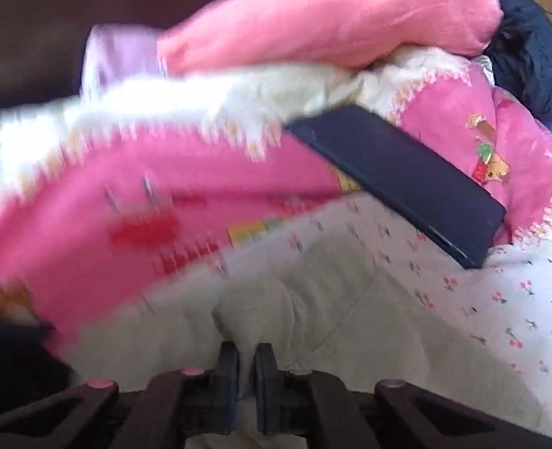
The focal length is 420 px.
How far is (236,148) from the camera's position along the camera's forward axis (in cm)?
36.9

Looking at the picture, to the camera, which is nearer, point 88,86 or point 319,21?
point 319,21

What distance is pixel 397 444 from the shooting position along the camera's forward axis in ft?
0.229

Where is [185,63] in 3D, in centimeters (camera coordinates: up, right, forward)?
(17.6, -9.5, 42.9)

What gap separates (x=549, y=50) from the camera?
517 mm

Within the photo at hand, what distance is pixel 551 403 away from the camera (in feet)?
0.722

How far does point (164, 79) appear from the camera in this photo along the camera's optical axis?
16.10 inches

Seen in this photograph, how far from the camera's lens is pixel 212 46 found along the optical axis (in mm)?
417

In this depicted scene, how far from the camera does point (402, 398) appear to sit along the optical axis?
3.13 inches

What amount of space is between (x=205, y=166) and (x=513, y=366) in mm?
284

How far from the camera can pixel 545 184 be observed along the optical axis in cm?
41.8

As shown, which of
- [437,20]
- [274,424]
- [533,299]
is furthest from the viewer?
[437,20]

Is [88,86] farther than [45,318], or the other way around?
[88,86]

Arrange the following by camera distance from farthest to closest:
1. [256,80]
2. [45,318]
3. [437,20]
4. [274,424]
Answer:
1. [437,20]
2. [256,80]
3. [45,318]
4. [274,424]

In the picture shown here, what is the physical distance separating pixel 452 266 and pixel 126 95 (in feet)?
1.098

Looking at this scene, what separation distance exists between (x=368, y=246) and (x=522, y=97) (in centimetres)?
48.4

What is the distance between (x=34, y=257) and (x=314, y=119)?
1.056 feet

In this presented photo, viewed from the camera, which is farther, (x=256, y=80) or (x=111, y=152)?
(x=256, y=80)

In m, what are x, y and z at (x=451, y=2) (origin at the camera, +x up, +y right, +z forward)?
(0.313, 0.251, 0.499)

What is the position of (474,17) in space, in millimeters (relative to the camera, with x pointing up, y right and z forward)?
(322, 311, 547)

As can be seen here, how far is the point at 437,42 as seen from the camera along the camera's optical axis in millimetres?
570

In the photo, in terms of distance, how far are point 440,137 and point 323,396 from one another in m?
0.489

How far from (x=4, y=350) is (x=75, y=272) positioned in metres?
0.097
